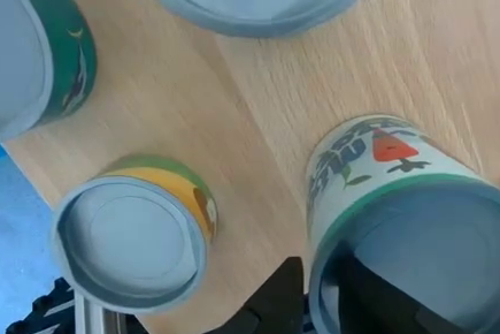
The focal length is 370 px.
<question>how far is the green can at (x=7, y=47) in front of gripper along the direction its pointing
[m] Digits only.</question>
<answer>0.043</answer>
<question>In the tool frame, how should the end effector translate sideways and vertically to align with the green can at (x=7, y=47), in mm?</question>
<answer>left by 109 and up by 62</answer>
